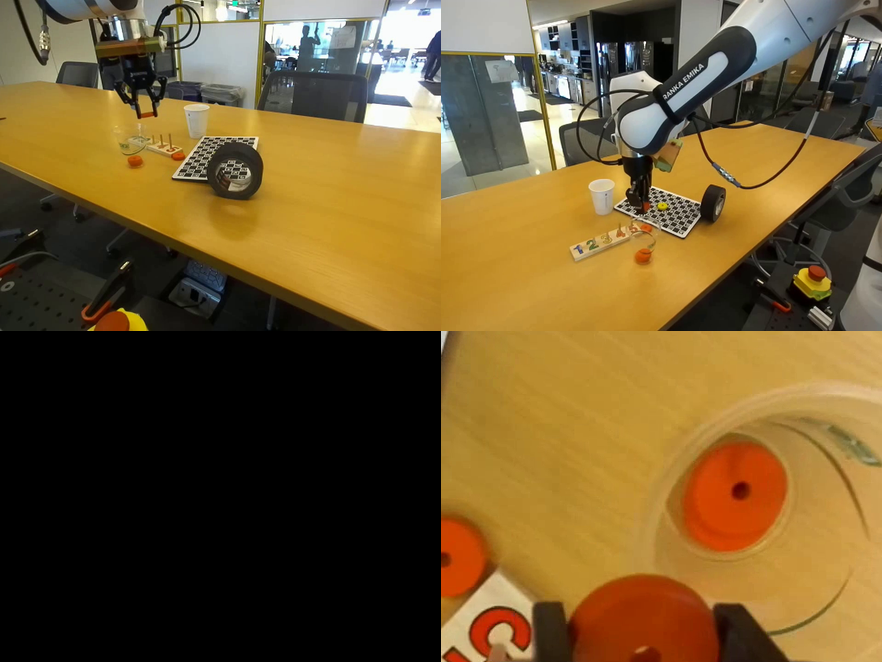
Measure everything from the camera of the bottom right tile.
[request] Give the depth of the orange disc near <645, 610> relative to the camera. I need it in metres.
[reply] ~0.154 metres
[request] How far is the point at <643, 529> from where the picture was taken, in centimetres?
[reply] ~30.1 centimetres
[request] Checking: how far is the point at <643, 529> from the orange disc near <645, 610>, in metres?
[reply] ~0.148 metres
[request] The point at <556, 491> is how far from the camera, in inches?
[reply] ~11.6 inches
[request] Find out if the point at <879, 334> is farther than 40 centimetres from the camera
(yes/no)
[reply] No
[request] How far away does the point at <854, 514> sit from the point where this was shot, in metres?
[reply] ~0.311 metres
